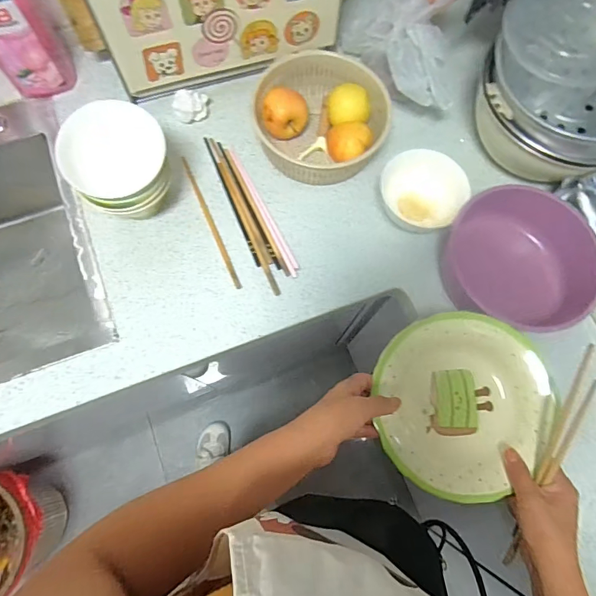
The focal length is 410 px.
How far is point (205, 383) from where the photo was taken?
1367 mm

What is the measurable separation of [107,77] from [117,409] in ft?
3.275

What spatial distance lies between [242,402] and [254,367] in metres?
0.122

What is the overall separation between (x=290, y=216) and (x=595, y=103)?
1.506 ft

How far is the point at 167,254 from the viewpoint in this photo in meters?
0.609

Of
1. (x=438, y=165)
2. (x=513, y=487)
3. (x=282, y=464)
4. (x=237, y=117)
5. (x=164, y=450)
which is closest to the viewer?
(x=282, y=464)

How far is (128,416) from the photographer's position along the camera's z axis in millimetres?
1332

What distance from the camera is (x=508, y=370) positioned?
1.621 feet

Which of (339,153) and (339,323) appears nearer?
(339,153)

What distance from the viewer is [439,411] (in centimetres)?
50.3

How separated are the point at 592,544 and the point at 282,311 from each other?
1.656 ft

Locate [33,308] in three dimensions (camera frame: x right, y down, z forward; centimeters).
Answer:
(-49.2, 1.9, 76.3)

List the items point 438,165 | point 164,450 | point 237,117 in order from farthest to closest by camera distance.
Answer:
point 164,450 > point 237,117 > point 438,165

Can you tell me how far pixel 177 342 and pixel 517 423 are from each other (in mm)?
444

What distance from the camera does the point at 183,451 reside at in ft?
4.342

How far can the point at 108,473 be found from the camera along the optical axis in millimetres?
1287

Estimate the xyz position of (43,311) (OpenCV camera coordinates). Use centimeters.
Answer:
(-47.9, 2.6, 77.3)

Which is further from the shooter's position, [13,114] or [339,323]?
[339,323]

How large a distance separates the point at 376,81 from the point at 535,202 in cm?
30.1

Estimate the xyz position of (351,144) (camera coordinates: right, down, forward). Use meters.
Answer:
(0.079, -0.227, 0.606)

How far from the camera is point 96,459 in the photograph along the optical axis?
4.230 feet

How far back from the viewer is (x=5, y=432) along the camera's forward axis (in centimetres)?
53.4

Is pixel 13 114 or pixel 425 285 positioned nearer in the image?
pixel 425 285
